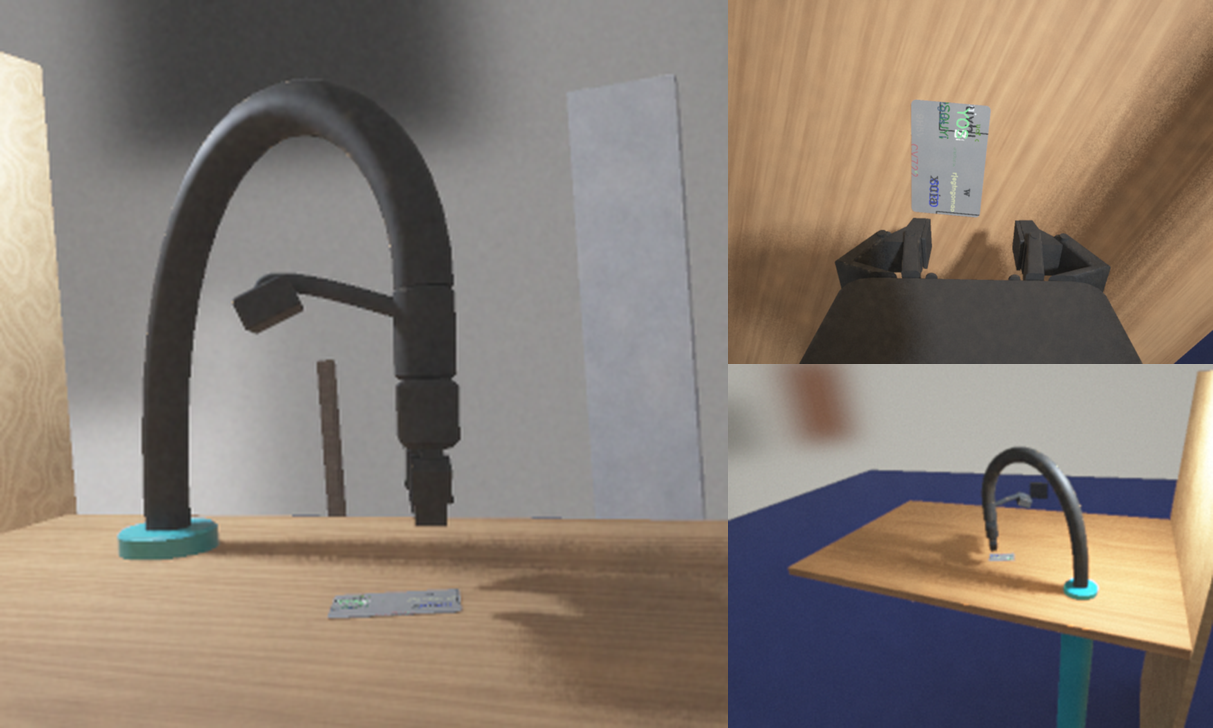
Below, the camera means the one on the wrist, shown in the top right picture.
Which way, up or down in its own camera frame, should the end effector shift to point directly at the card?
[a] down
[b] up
b

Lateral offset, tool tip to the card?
0.017 m to the left

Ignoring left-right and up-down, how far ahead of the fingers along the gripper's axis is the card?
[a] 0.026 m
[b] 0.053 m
b

